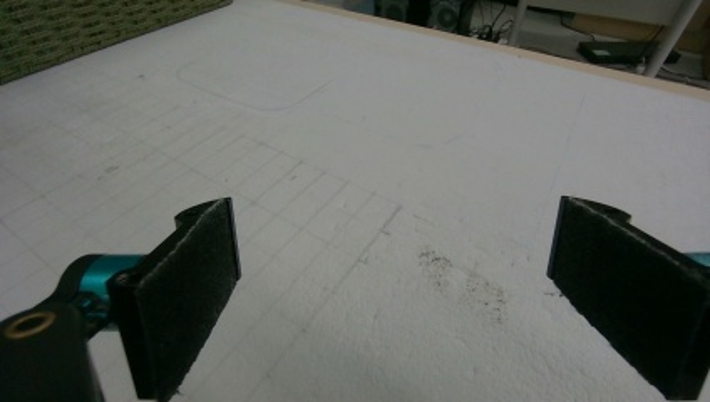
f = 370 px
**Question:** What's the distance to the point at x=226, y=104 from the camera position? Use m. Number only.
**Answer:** 0.311

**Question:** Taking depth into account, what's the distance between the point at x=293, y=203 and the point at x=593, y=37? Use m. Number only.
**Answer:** 2.470

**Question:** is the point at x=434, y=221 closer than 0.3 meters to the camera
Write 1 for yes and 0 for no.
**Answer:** 1

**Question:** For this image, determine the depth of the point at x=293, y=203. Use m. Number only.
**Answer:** 0.226

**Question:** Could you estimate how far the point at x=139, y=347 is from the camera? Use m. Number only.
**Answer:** 0.062

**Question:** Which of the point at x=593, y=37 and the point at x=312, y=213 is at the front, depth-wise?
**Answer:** point at x=312, y=213

